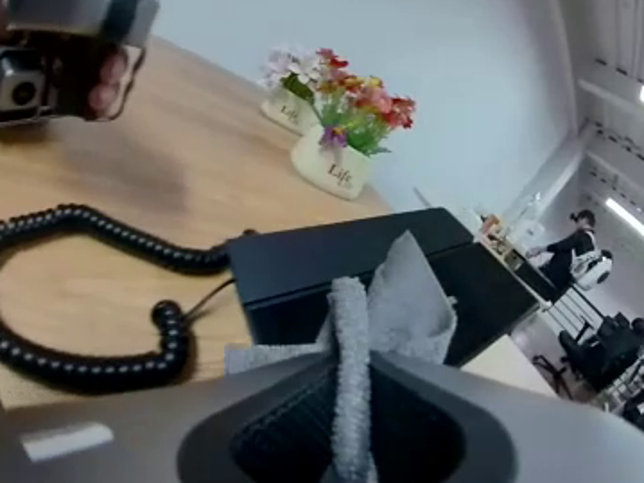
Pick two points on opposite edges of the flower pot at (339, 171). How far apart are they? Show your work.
Actual span ≈ 12.2 cm
Edge pixels: (296, 141), (362, 185)
Span in the image = √((362 - 296)² + (185 - 141)²) = 79 px
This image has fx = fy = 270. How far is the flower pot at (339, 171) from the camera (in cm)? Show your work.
Distance = focal length × actual span / span in the image = 270 × 12.2 / 79 = 41.7 cm
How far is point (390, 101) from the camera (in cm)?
34.1
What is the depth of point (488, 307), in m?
0.165
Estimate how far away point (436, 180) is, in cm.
224.9
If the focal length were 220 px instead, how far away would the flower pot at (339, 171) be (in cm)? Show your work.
Distance = focal length × actual span / span in the image = 220 × 12.2 / 79 = 34.0 cm
